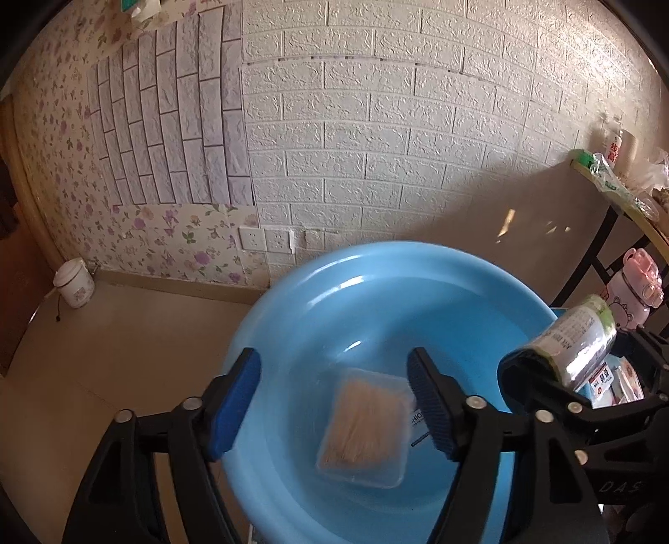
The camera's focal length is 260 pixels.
### I need to know: is the surface at (372,405) over 8 cm from the camera? Yes or no?
yes

### Distance, the surface at (134,399) to the surface at (225,219)?
78.1 cm

### nearer the camera? the surface at (455,289) or the surface at (528,221)
the surface at (455,289)

### what depth is the surface at (306,108) at
48.6 cm

### Does the gap between the lens and the surface at (225,219) exceed 130 cm? Yes or no?
no

### Camera distance of the surface at (134,399)?
69.5 cm

### Tell me the distance from the viewpoint to the surface at (307,377).
19.7 cm

